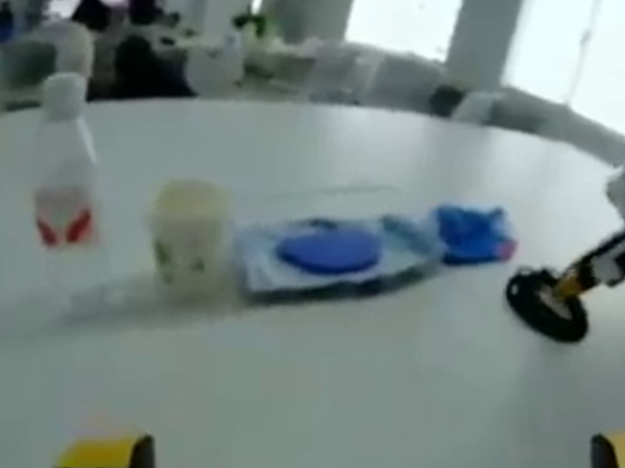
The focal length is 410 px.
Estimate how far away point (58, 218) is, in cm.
21.2
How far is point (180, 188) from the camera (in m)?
0.305
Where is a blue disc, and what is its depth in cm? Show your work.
Position in the image: (335, 251)
Edges: (278, 251), (381, 251)
Apparent span = 381 - 278 = 103 px
Physical span: about 10.5 cm
Depth = focal length * physical span / apparent span = 410 * 10.5 / 103 = 41.8 cm
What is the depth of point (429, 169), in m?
0.770
